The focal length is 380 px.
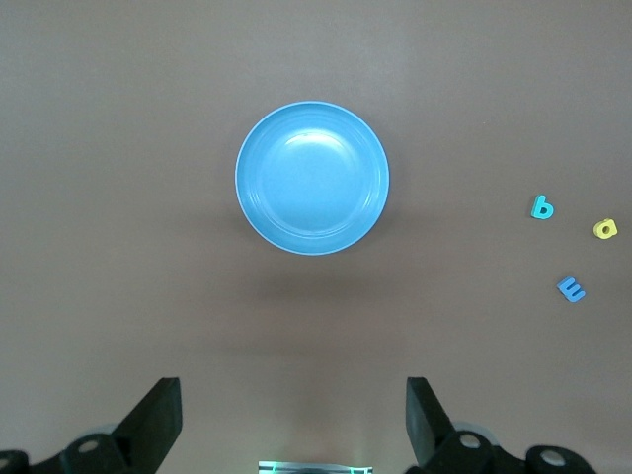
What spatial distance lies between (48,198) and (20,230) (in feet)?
0.223

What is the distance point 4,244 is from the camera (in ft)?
1.793

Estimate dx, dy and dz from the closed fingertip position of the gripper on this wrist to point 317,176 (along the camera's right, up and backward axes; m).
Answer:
(0.008, 0.148, -0.344)

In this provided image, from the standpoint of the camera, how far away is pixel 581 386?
1.948 ft

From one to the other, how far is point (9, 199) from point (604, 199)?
0.820m

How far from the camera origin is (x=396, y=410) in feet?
2.004

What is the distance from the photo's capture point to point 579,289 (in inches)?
21.50

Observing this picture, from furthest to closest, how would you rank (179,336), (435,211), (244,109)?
1. (179,336)
2. (435,211)
3. (244,109)

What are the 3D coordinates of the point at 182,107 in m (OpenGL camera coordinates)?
(-0.177, 0.173, -0.492)

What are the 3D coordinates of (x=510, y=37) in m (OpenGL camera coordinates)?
(0.233, 0.250, -0.463)

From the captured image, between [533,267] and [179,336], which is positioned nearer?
[533,267]

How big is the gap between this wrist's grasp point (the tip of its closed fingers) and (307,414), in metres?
0.501

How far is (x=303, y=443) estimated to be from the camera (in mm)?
632

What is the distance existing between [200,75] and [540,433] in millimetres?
744

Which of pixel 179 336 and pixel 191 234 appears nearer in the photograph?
pixel 191 234

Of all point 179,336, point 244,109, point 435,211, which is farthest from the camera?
point 179,336

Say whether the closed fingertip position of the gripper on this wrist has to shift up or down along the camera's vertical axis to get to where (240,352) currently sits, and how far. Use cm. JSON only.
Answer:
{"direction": "down", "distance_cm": 10.8}

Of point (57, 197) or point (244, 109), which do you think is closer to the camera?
point (244, 109)

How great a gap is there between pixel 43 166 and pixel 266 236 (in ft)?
1.044

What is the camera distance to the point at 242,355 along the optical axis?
0.588 m

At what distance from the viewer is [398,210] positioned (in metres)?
0.523

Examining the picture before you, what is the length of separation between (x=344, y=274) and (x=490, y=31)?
0.359 m

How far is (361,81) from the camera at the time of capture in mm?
480

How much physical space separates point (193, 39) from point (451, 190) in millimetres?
383

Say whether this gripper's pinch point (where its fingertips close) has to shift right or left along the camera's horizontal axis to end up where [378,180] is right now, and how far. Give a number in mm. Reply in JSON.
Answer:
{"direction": "right", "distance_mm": 88}

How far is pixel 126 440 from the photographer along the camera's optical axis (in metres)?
0.112

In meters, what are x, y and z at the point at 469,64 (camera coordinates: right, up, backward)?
(0.187, 0.220, -0.472)
